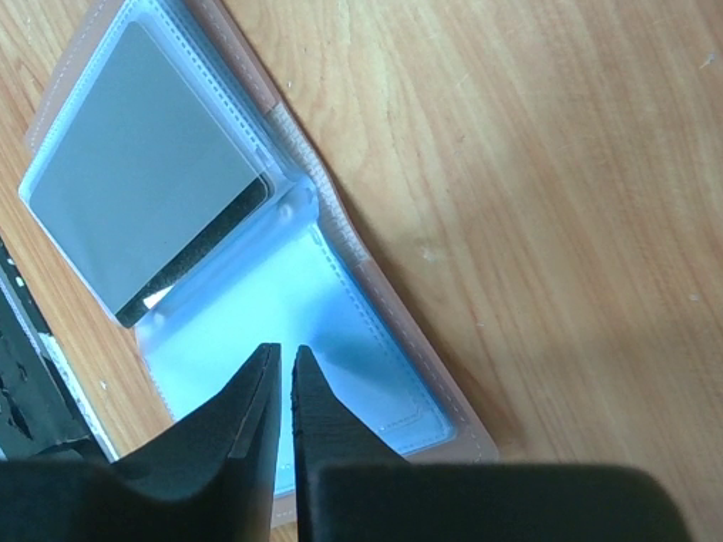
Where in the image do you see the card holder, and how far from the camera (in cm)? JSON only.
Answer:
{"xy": [338, 298], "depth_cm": 14.9}

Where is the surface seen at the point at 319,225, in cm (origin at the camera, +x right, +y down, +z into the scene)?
(-1.0, -1.1, 14.7)

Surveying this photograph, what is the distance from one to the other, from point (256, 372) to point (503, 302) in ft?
0.18

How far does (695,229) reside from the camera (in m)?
0.11

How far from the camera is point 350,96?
0.14 metres

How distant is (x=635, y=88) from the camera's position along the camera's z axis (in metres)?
0.11

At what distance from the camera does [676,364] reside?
0.403ft

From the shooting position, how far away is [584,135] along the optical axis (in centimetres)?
11.7

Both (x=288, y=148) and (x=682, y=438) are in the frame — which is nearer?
(x=682, y=438)

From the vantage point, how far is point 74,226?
7.33 inches

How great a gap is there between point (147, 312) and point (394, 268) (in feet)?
0.28

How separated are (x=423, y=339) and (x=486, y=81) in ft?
0.20

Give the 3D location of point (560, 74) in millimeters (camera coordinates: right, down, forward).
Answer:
(36, -36, 115)

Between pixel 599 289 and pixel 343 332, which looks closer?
pixel 599 289

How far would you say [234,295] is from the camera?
0.17 meters

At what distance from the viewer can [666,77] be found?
0.11 m

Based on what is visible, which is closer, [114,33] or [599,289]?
[599,289]

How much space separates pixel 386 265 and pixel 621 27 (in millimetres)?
69
